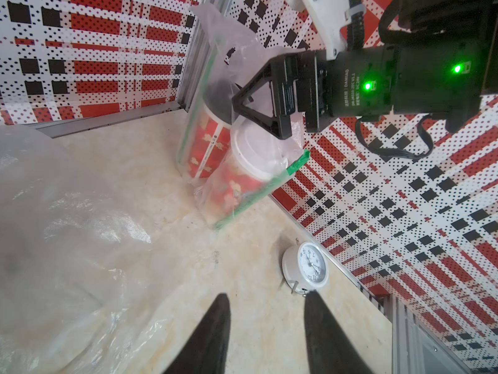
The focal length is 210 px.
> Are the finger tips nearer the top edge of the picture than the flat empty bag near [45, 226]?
No.
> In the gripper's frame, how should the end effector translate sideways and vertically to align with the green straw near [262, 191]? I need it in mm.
Left 6 millimetres, down 57 millimetres.
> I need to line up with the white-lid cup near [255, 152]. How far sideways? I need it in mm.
Left 14 millimetres.
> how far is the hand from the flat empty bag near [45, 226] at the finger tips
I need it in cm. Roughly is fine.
Approx. 32 centimetres.
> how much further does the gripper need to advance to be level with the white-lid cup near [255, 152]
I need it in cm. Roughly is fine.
Approx. 19 centimetres.
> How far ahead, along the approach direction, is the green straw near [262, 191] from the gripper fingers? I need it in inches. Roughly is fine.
Approx. 8 inches.
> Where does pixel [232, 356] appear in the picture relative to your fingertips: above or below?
Below.
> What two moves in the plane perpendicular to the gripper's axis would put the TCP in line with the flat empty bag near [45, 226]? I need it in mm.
Left 275 millimetres, down 73 millimetres.
